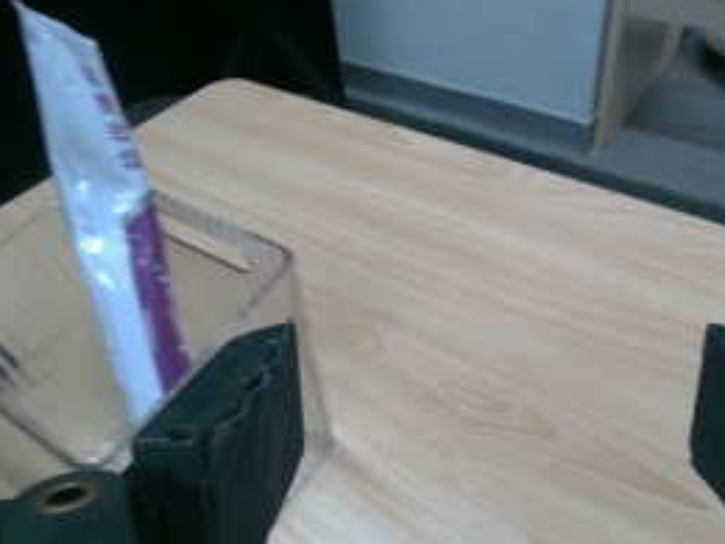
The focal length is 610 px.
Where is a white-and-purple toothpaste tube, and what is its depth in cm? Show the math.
Position in the image: (98, 171)
Endpoints: (68, 214), (148, 190)
Size in the image = sqrt((148 - 68)^2 + (214 - 190)^2) = 84 px
Actual size: about 3.2 cm
Distance from the camera = focal length * actual size / size in the image = 610 * 3.2 / 84 = 23.2 cm
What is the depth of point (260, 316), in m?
0.194
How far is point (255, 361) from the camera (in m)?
0.085
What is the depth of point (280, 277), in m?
0.195
